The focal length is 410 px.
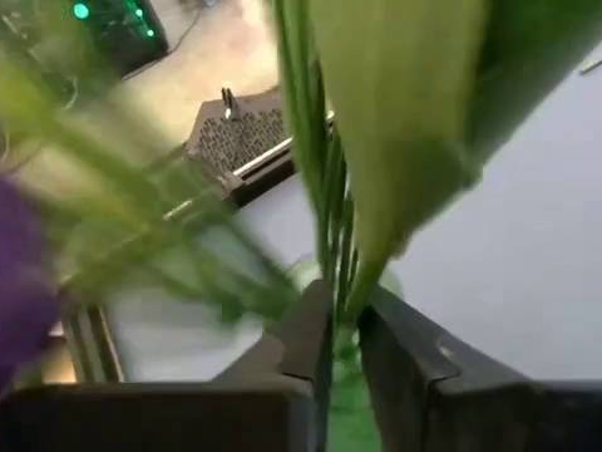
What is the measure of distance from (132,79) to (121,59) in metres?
0.119

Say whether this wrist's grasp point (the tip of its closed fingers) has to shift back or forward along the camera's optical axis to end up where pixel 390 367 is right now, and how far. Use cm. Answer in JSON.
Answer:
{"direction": "back", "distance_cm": 3.6}

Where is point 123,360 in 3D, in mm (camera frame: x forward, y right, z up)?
(282, -124, -94)

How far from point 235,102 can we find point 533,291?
2.615 feet

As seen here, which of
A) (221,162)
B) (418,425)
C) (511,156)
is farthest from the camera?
(221,162)

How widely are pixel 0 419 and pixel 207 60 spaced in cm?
235.3

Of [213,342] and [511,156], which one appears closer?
[213,342]

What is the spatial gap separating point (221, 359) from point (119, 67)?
7.765ft

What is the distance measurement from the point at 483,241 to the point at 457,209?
0.112 feet

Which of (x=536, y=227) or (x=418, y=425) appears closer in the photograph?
(x=418, y=425)

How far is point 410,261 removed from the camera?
0.945 feet

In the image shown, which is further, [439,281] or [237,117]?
[237,117]

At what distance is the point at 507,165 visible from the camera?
0.324 metres

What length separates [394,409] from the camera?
72 mm

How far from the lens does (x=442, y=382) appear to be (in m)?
0.056

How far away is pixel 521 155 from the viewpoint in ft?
1.072

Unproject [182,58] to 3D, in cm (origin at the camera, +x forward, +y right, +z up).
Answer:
(223.8, -65.1, 91.9)

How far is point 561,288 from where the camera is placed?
0.255 metres

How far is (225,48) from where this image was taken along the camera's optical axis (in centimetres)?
219.1

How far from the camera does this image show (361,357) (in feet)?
0.306

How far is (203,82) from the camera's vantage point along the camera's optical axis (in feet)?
6.698

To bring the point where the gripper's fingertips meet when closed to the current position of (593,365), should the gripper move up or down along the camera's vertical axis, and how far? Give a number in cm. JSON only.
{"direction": "down", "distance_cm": 5.9}

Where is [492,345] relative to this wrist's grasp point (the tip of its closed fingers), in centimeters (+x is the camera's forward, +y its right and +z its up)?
(13.3, 10.4, -5.2)

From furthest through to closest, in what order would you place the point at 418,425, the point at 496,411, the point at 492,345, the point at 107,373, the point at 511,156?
the point at 511,156
the point at 107,373
the point at 492,345
the point at 418,425
the point at 496,411

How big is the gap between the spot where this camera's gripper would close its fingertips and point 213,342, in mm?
197

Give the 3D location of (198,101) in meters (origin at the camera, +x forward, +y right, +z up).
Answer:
(1.952, -0.489, 0.597)
